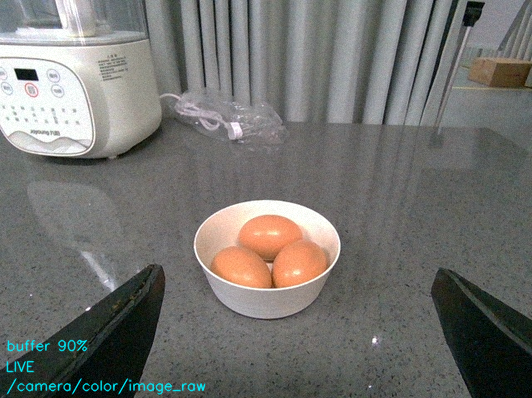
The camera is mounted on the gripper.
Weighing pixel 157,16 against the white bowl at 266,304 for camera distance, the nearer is the white bowl at 266,304.
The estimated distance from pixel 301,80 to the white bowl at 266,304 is 55.8 cm.
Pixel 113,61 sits 44.9 cm from the camera.
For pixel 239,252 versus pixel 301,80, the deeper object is pixel 301,80.
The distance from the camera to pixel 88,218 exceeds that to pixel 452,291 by 28.4 cm.
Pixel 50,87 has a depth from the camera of 42.7 cm.
